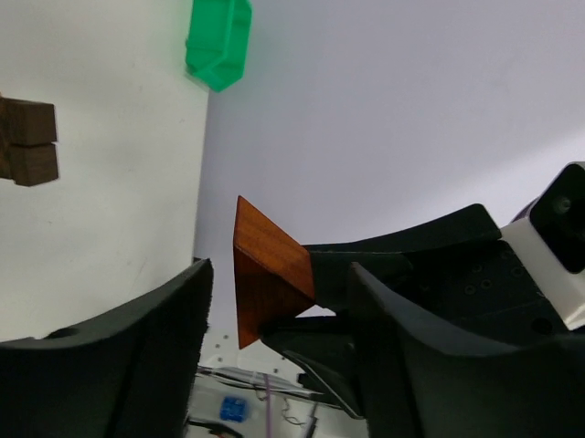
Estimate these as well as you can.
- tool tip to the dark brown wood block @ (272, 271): 2.6 cm
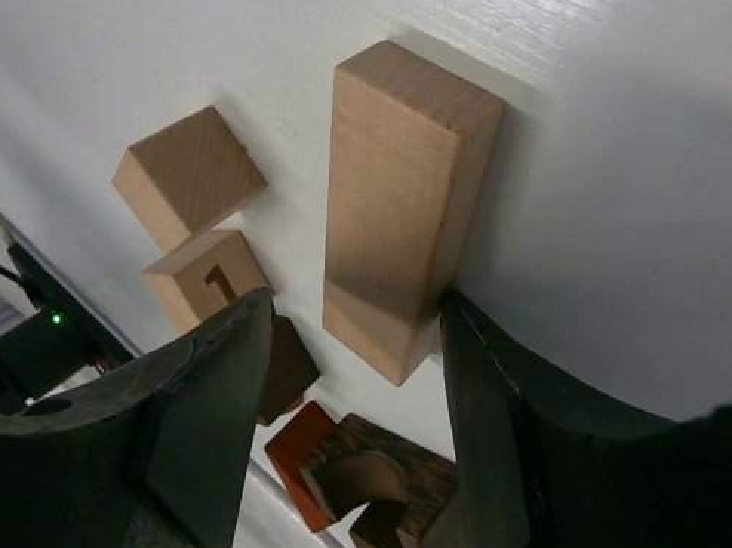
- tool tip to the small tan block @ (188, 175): 6.1 cm
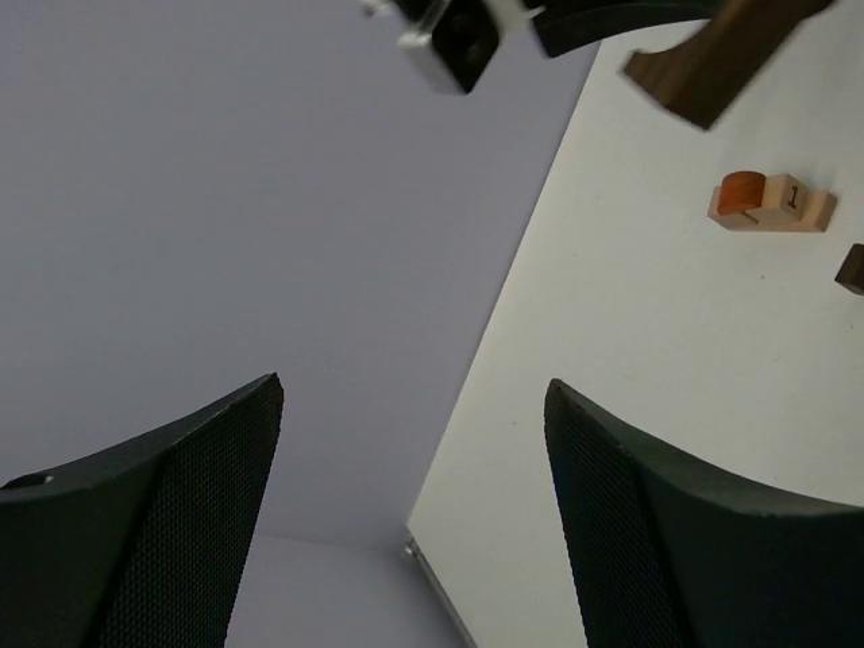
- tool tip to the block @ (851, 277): 38.6 cm
